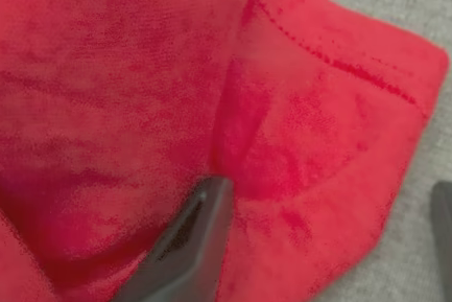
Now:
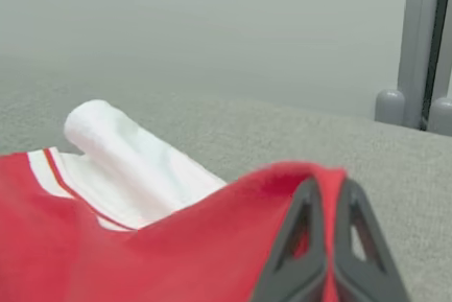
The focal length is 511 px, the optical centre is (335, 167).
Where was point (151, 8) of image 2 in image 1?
out of view
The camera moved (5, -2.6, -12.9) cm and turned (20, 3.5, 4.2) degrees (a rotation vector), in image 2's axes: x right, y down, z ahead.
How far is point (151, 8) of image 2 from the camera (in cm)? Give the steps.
In image 1: out of view, so can't triangulate
Depth by eye ≈ 70.2 cm
